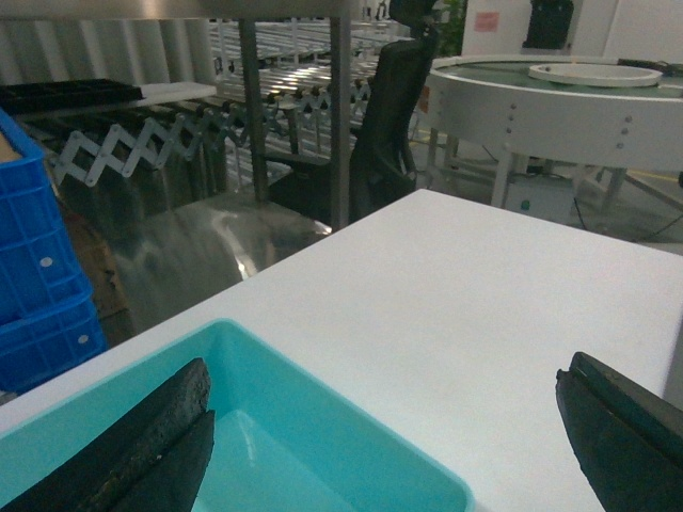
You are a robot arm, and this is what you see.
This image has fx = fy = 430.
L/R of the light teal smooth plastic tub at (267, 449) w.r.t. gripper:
left
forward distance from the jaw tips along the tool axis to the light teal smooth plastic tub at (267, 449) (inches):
6
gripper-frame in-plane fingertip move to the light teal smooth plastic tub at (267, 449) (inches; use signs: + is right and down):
[-3, 10]
